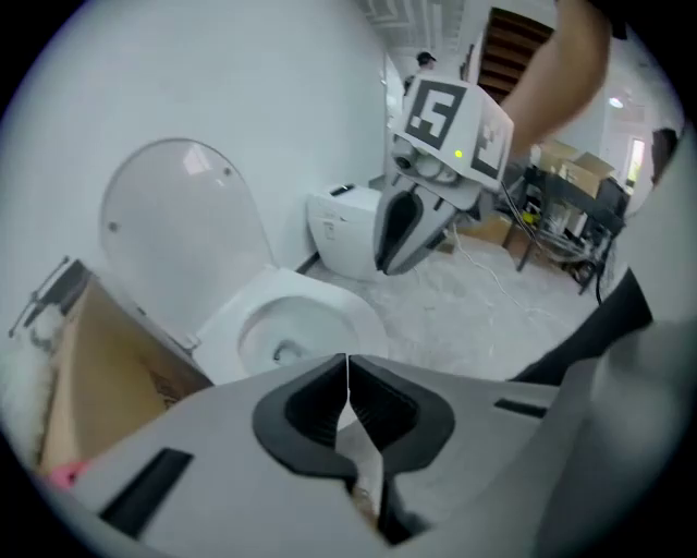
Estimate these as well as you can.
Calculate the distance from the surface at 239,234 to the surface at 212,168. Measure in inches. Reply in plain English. About 7.1 inches, straight-line.
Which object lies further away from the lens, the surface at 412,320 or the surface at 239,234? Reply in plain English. I think the surface at 412,320.
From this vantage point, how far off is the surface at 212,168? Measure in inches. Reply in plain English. 10.7 inches from the camera.
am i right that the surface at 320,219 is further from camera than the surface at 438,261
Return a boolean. False
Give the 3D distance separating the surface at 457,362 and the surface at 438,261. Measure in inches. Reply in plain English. Approximately 30.8 inches.
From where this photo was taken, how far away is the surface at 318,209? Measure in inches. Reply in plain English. It's about 33.6 inches away.
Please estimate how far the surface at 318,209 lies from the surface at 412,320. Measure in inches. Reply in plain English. 30.6 inches or so.
